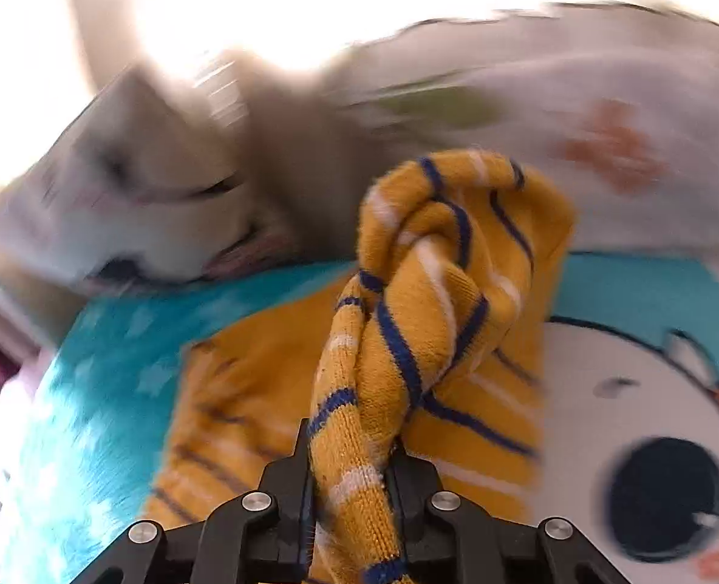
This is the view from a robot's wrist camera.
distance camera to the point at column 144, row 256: 12.2 in.
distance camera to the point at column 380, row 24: 8.6 in.
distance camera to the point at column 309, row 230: 16.2 in.
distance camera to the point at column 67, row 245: 11.0 in.
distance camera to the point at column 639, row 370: 8.2 in.
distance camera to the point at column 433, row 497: 2.9 in.
